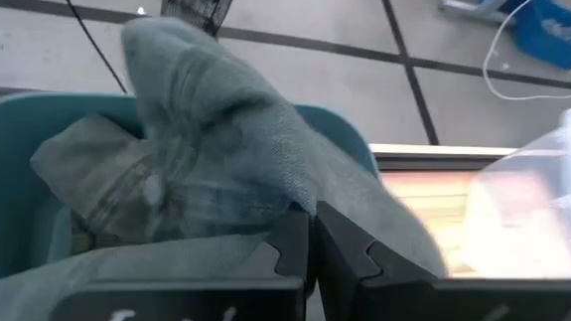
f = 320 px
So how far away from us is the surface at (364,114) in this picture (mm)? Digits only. 1636
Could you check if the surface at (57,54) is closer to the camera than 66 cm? no
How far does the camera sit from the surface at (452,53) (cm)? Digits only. 216.5
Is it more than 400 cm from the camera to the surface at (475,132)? no
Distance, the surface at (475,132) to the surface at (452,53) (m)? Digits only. 0.618
